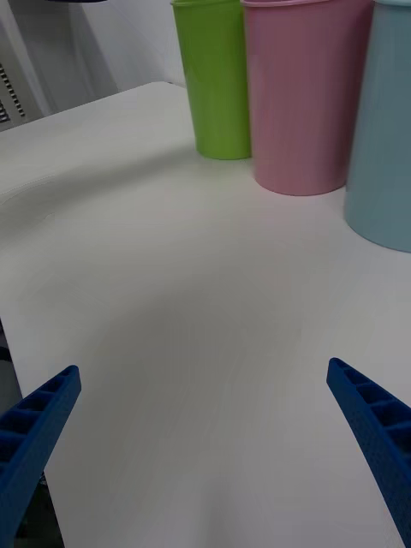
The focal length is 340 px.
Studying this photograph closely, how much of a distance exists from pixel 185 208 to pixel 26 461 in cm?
42.5

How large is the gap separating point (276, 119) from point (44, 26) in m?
1.24

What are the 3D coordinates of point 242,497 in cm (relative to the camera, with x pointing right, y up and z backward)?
(2.7, -14.8, -22.3)

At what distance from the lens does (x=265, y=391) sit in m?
0.27

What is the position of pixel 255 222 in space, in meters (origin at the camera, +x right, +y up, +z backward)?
(0.072, 0.073, -0.452)

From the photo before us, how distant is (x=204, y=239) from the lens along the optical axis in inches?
17.19

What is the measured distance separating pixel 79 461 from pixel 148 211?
339 mm

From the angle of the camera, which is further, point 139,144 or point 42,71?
point 42,71

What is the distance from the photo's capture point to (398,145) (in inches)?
12.26

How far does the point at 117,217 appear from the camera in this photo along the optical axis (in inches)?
19.40

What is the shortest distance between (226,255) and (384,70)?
0.770 feet

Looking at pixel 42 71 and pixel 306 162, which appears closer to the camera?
pixel 306 162

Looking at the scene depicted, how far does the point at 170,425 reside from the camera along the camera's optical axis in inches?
10.40

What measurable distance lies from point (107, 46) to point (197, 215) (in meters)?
1.06

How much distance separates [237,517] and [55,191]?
55.0cm

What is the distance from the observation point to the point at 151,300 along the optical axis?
1.201 ft

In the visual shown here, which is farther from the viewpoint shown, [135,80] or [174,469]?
[135,80]

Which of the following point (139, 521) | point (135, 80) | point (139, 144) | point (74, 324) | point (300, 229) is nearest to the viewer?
point (139, 521)

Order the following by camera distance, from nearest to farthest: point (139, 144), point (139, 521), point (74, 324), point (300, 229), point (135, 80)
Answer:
point (139, 521)
point (74, 324)
point (300, 229)
point (139, 144)
point (135, 80)

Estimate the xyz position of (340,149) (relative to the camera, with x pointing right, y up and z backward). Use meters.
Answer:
(0.183, 0.169, -0.443)

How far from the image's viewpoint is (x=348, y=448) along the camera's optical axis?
0.774 ft

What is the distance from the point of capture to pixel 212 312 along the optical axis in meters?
0.34

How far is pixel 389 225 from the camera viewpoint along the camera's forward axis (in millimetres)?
364
